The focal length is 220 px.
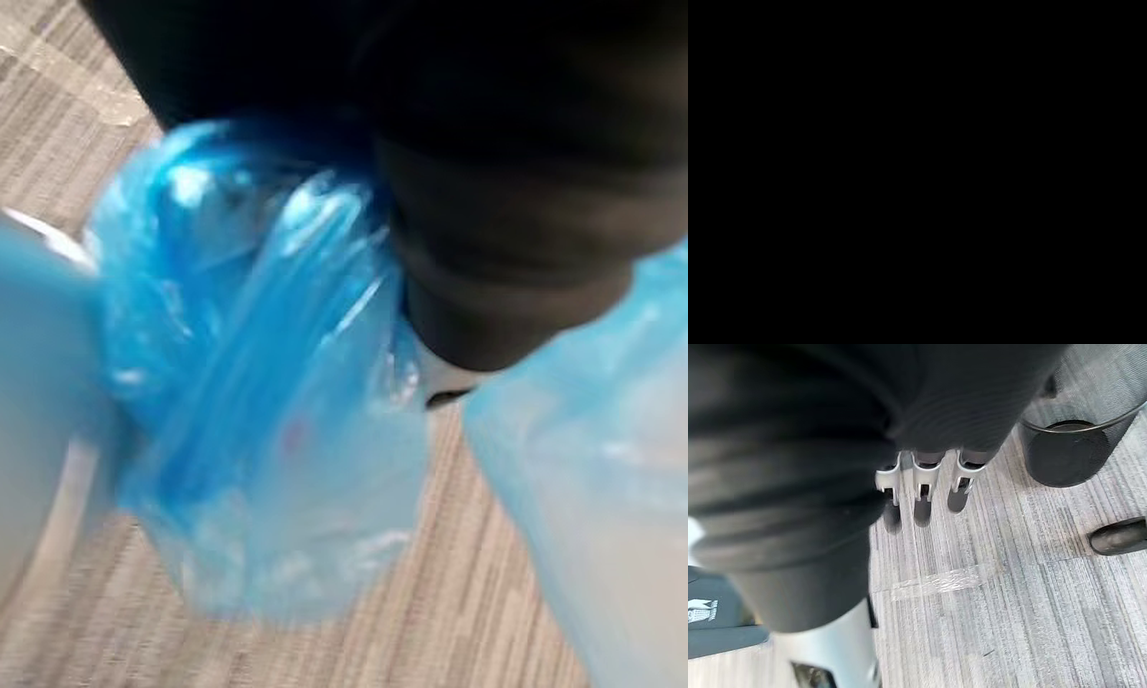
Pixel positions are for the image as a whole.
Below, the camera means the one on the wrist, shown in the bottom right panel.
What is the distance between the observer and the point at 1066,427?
557mm

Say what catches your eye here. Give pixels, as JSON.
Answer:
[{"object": "black mesh bin", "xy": [1072, 444]}]

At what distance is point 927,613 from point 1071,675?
0.36m

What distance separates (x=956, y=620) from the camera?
60.6cm

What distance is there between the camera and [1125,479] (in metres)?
0.48

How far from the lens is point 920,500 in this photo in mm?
155

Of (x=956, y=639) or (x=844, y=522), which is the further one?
(x=956, y=639)

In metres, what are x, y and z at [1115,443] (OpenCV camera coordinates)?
(0.452, -0.180, 0.471)

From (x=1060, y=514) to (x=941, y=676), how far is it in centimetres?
53.1

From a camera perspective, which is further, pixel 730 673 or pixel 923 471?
pixel 730 673

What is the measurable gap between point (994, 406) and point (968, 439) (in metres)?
0.01

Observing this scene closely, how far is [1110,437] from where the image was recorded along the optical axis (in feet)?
1.50

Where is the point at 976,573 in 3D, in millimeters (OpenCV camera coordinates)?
(181, 137, 605)

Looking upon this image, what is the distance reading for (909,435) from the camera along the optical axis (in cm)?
6.8

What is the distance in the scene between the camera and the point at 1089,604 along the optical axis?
479mm

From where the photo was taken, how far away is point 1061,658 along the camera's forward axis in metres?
0.48

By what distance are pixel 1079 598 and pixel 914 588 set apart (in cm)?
42.2
